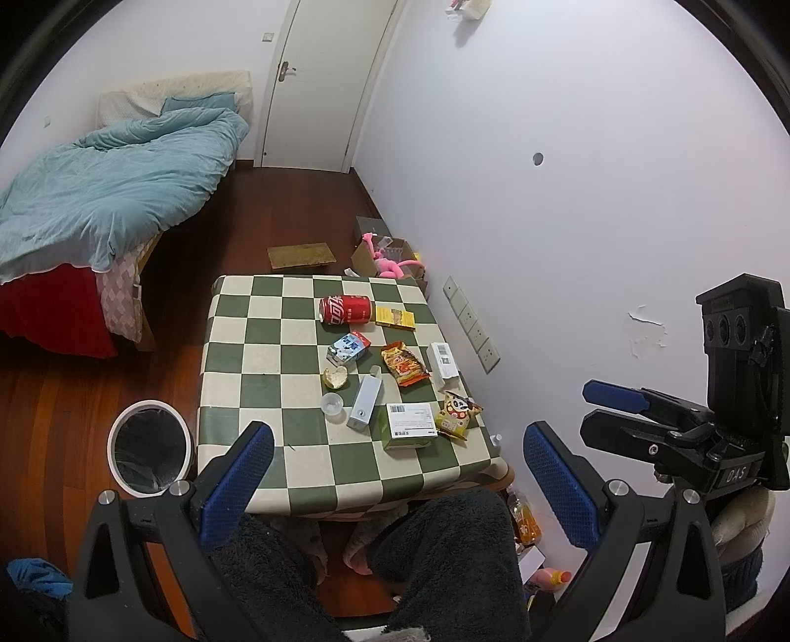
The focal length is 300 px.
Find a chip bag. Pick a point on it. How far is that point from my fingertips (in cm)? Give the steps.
Where the fingertips would meet: at (397, 413), depth ≈ 13.1 cm
Chip bag: at (454, 418), depth ≈ 57.3 cm
Ahead = object depth − fingertip depth = 57.3 − 13.1 = 44.2 cm
Right of the fingertips ≈ 11.0 cm
Down from the fingertips ≈ 12.8 cm
Total distance = √(ahead² + right² + down²) = √(44.2² + 11.0² + 12.8²) = 47.3 cm
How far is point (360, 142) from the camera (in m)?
2.394
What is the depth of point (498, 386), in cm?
102.3
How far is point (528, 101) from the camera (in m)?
0.761
